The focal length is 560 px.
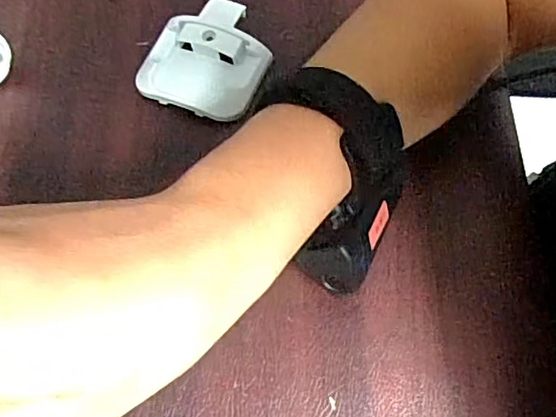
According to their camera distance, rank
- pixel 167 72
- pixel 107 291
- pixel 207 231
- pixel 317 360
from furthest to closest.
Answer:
1. pixel 167 72
2. pixel 317 360
3. pixel 207 231
4. pixel 107 291

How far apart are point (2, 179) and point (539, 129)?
0.44 metres

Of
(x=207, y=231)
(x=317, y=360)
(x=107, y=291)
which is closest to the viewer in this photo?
(x=107, y=291)

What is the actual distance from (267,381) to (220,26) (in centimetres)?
21.4

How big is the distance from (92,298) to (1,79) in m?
0.26

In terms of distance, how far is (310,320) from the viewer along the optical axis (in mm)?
295

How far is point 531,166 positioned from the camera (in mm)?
515

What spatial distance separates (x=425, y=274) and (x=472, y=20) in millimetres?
132

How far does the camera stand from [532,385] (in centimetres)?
27.7

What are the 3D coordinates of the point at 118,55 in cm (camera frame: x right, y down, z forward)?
(-10.4, -10.1, 37.8)

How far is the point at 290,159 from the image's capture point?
0.21 metres

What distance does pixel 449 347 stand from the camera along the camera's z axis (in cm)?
28.5

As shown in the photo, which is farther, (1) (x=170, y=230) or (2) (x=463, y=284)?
(2) (x=463, y=284)

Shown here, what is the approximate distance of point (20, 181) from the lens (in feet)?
1.15

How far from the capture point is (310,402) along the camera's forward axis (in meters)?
0.28

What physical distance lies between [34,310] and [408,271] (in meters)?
0.20

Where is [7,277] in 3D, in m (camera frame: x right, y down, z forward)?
(-0.070, 0.018, 0.153)

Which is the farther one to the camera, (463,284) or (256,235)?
(463,284)

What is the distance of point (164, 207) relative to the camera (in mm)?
192

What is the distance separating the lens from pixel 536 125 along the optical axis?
49.7 centimetres

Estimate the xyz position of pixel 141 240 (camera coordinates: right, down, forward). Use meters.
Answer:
(-0.042, 0.010, 0.177)

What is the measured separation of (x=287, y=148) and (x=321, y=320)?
0.12 m
